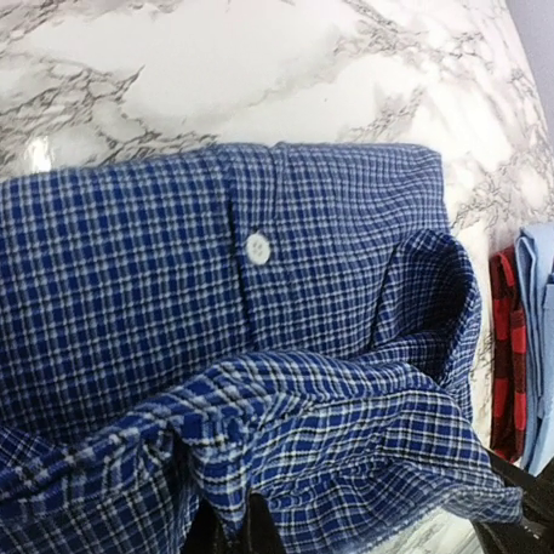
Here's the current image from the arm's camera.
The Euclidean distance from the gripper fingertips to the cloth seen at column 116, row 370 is 69 millimeters.
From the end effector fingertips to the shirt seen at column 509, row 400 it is 344 millimeters.
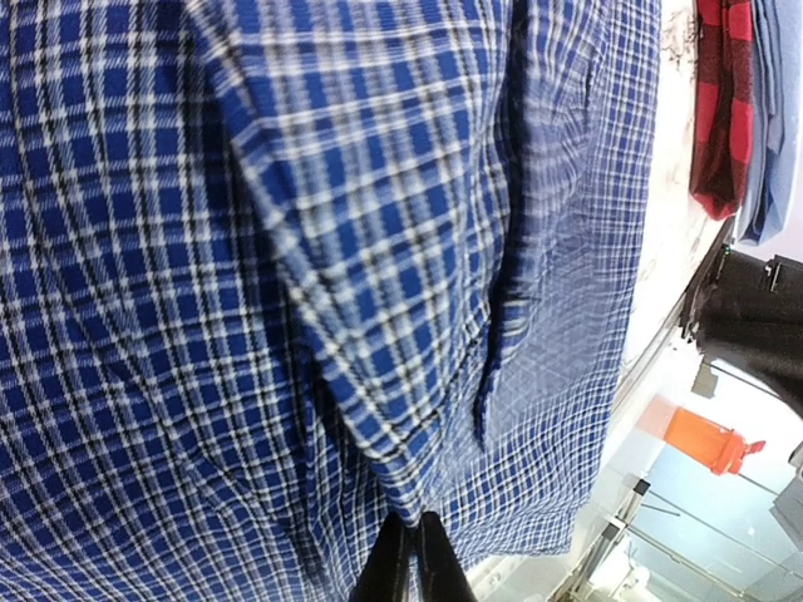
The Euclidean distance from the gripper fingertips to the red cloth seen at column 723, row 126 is 279 millimeters.
